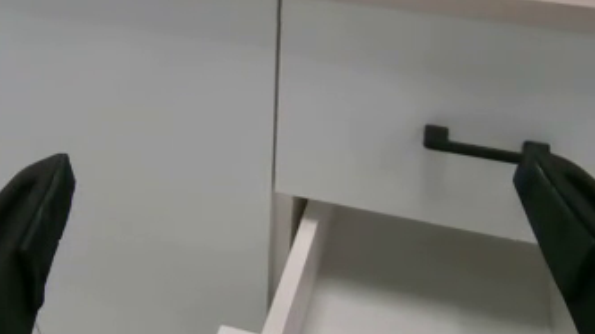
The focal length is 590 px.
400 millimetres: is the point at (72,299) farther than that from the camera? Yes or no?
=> yes
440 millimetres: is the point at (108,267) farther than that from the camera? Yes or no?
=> yes
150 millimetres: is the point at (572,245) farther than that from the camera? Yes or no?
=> no
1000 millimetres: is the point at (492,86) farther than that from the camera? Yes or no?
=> no
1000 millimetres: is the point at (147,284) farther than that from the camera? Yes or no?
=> no
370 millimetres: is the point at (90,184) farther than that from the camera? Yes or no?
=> yes
